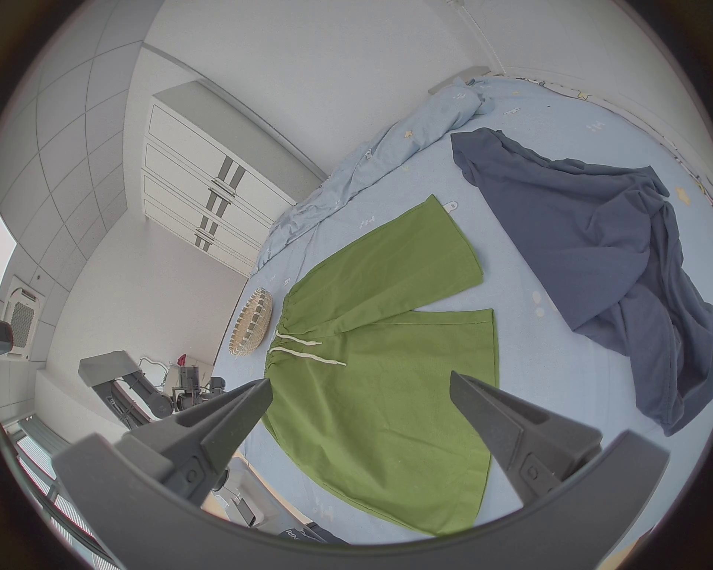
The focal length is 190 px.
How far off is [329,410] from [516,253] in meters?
0.347

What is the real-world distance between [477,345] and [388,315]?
13.5cm

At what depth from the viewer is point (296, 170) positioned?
4.839 feet

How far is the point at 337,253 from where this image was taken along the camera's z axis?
1.746ft

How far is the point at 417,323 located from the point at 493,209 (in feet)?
0.735

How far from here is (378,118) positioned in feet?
3.882

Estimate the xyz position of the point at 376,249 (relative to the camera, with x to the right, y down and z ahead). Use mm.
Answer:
(44, -76, 400)

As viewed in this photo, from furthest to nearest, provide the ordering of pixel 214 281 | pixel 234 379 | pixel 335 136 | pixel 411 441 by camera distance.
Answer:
pixel 214 281, pixel 335 136, pixel 234 379, pixel 411 441

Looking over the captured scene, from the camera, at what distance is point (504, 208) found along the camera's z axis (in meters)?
0.244

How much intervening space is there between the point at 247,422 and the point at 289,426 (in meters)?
0.337

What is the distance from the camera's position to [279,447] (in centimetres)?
31.5

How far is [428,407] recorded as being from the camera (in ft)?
0.642

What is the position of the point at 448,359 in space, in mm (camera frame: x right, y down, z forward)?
(113, 90, 210)

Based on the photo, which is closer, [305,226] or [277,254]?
[305,226]

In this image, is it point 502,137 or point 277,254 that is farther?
point 277,254

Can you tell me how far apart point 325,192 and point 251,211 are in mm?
1055

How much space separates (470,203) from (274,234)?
3.460 feet

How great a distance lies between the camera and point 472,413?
6.6 cm

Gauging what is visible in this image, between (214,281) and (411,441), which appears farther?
(214,281)

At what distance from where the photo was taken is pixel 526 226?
206 millimetres

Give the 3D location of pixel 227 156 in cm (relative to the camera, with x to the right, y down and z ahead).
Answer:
(-91.2, -91.6, 105.0)

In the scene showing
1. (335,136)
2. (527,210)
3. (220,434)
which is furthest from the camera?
(335,136)

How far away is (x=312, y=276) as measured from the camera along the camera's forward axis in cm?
55.7
